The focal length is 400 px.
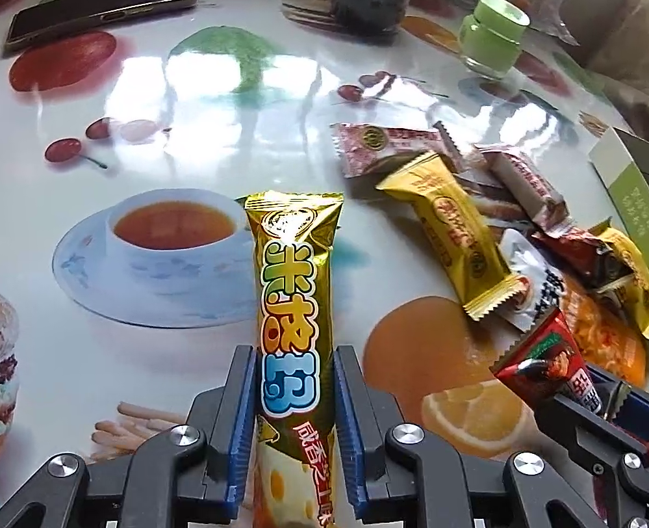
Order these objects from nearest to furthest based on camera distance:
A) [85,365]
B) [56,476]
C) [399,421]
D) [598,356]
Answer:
[56,476] < [399,421] < [85,365] < [598,356]

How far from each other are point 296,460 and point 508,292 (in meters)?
0.12

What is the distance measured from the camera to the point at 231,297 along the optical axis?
0.495 feet

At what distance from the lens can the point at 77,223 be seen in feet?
0.49

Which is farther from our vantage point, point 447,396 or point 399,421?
point 447,396

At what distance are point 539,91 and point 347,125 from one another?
0.26 m

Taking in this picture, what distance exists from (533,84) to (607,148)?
0.12 meters

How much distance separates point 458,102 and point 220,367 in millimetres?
244

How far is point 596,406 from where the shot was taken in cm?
12.5

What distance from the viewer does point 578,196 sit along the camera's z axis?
24.5 cm

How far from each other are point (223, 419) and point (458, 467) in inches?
2.08

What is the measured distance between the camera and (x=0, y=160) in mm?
155

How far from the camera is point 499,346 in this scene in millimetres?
167

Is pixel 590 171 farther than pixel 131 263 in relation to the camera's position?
Yes

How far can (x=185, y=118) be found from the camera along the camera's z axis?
0.643 feet

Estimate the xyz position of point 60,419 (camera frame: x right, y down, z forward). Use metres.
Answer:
(-0.092, 0.056, 0.111)

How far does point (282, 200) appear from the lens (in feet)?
0.47

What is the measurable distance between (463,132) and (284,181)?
136mm

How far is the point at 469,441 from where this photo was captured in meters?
0.14

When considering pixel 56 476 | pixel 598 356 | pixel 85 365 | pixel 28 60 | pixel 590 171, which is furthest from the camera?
pixel 590 171

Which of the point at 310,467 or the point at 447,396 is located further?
the point at 447,396

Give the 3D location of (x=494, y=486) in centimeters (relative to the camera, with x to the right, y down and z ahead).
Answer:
(3.7, 4.6, 6.9)

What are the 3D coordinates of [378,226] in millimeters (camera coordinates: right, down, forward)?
(25, -17, 185)
